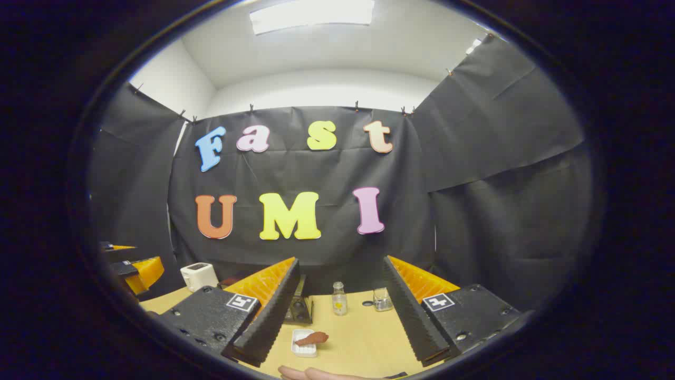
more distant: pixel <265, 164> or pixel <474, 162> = Pixel <265, 164>.
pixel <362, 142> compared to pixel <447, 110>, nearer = Pixel <447, 110>.
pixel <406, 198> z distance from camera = 100 cm.
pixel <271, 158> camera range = 100 cm.
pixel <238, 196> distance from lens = 89 cm.
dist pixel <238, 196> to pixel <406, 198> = 104 cm.
